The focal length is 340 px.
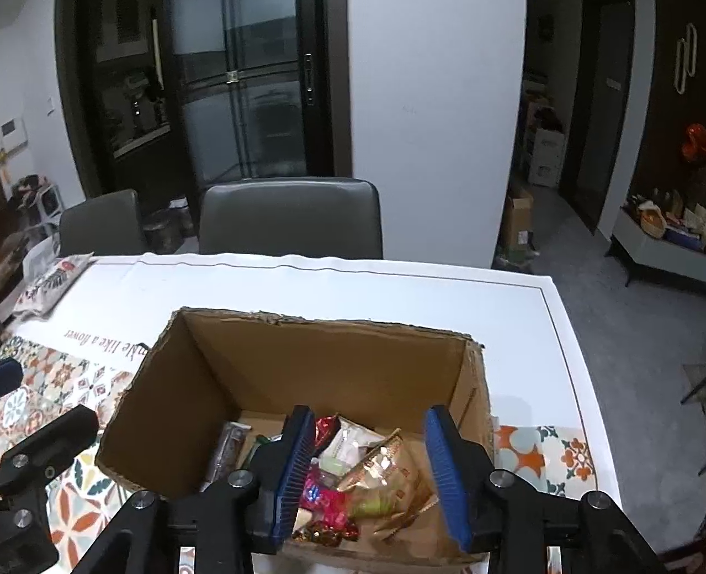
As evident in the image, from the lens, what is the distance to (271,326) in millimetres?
241

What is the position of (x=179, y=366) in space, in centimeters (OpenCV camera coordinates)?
(-14.4, 6.2, 25.0)

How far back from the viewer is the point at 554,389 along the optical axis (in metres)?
0.344

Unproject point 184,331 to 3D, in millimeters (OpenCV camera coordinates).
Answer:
(-141, 34, 258)

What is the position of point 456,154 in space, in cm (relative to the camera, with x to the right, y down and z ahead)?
(36.8, -49.1, 114.0)

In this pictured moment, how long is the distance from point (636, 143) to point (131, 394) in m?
2.587

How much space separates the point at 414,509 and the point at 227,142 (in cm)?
153.0

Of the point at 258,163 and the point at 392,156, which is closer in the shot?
the point at 392,156

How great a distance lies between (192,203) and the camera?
5.101 feet

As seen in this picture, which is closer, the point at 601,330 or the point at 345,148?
the point at 345,148

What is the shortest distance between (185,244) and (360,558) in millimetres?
2406

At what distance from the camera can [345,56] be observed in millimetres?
985

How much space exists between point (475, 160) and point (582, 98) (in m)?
2.299

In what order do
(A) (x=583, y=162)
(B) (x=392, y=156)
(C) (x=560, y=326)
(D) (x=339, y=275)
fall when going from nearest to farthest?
(C) (x=560, y=326), (D) (x=339, y=275), (B) (x=392, y=156), (A) (x=583, y=162)

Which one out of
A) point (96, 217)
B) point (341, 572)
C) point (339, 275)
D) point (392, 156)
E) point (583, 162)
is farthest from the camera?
point (583, 162)

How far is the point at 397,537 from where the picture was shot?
8.85 inches

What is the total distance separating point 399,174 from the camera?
1232 mm

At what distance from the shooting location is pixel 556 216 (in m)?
2.400

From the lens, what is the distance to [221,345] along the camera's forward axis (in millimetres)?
267

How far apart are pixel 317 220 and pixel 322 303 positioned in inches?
7.37

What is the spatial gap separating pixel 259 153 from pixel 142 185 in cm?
115.2

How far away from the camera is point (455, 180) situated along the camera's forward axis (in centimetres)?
120.4

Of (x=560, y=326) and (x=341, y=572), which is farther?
(x=560, y=326)
